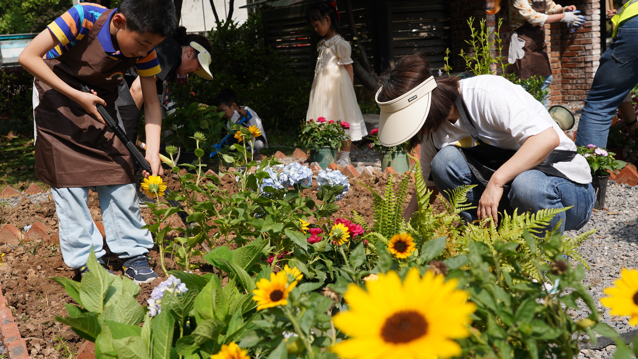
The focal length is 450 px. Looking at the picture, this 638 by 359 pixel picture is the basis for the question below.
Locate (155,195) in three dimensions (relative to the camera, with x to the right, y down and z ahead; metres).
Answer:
(-0.73, 0.07, 2.01)

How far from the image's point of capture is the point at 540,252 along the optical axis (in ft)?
3.17

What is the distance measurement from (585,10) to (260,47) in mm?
5400

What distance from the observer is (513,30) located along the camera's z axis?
5191mm

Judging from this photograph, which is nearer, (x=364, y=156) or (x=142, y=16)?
(x=142, y=16)

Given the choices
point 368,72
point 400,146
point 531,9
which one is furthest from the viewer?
point 368,72

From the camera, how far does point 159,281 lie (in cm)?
200

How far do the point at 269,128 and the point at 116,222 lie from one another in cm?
467

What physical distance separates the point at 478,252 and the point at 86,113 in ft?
6.12

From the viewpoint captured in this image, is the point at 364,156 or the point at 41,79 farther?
the point at 364,156

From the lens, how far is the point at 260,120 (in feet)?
16.4

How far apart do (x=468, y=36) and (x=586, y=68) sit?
2152mm

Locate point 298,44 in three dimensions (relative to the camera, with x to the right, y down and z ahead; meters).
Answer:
(-0.37, -2.41, 8.00)

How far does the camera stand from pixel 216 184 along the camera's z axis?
1.87 metres

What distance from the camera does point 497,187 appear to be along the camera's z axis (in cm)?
174

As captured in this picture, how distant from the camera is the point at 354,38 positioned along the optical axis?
20.0 ft

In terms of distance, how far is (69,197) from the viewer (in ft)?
6.69

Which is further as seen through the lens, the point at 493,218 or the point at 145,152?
the point at 145,152

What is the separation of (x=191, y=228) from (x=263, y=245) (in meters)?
0.72

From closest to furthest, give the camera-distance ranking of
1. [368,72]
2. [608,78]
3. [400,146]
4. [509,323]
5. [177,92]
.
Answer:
[509,323], [608,78], [400,146], [368,72], [177,92]

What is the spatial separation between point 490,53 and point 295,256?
11.4 ft

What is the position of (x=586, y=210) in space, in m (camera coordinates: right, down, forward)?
(1.18, 0.14, 1.98)

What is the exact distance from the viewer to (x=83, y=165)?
2012 millimetres
